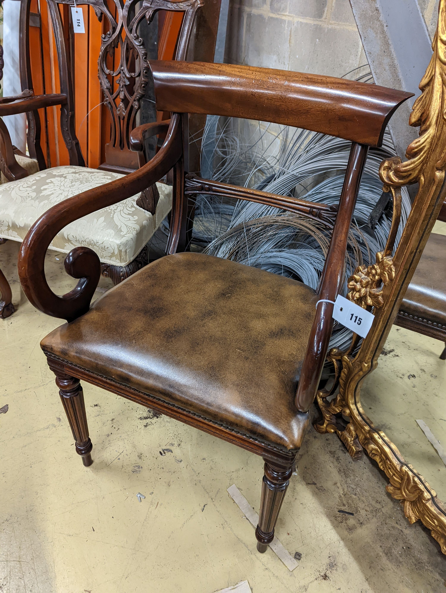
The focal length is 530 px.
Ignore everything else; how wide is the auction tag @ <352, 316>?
42 mm or so.

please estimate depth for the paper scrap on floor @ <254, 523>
That's 1220 mm.

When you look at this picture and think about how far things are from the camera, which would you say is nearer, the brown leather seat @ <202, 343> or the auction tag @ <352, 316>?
The nearer one is the auction tag.

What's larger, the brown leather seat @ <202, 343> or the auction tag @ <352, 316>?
The brown leather seat is physically larger.

